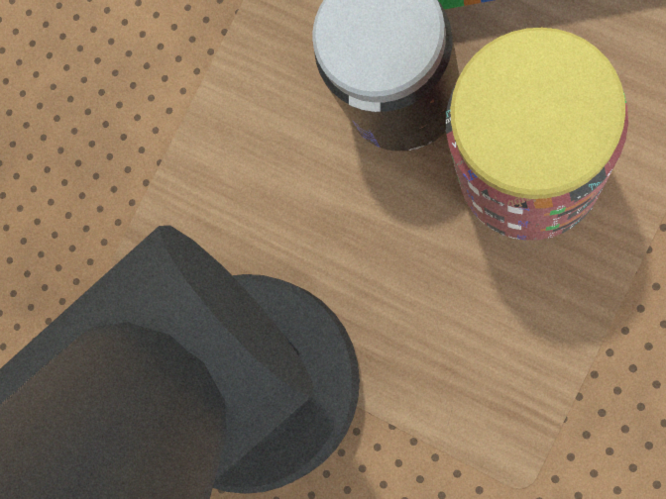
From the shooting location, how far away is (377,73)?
46.2 centimetres

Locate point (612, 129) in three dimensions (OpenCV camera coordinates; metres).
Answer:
(0.125, -0.054, 0.414)

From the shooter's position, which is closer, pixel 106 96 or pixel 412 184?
pixel 412 184

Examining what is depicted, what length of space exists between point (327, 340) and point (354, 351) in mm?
31

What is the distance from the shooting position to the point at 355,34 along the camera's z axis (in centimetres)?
46.6

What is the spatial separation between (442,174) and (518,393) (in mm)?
139

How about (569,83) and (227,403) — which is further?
(569,83)

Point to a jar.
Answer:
[535,131]

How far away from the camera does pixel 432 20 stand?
1.509 feet

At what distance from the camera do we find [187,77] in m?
0.609

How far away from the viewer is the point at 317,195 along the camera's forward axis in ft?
1.910

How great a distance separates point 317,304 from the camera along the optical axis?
541 mm

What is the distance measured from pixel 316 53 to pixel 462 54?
139 mm

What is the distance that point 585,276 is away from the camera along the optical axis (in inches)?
21.49

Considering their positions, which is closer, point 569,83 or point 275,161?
point 569,83

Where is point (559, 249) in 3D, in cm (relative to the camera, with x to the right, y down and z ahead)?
(13.4, 0.0, 55.0)

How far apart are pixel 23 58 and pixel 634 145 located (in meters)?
0.403

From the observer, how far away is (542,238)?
54.2 centimetres
